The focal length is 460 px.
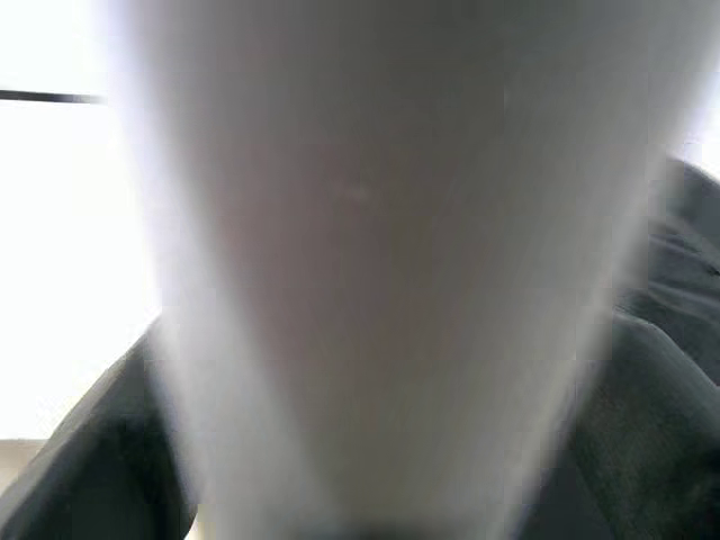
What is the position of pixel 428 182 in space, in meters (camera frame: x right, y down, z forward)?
(0.011, -0.013, 0.073)

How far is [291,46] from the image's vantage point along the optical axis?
6.7 centimetres

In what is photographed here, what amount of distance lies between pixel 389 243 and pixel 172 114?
0.126 feet

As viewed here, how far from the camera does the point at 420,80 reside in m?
0.069

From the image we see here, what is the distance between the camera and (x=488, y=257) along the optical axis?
0.080 meters

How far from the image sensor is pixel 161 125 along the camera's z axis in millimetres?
67

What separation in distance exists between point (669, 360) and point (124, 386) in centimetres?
8.2

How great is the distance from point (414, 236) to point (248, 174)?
0.029 m

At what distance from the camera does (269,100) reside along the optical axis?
70 millimetres

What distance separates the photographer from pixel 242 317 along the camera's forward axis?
7.9cm

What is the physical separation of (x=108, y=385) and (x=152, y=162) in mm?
32

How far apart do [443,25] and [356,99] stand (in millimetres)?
18

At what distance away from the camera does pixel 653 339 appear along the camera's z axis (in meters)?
0.076

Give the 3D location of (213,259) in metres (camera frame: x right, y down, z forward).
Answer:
(-0.024, -0.001, 0.074)

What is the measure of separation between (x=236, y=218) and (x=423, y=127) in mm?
33

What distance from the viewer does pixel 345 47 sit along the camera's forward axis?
0.216 ft

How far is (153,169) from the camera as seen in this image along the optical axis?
0.203 feet

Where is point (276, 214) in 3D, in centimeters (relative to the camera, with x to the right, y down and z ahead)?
(-1.4, -0.8, 7.5)
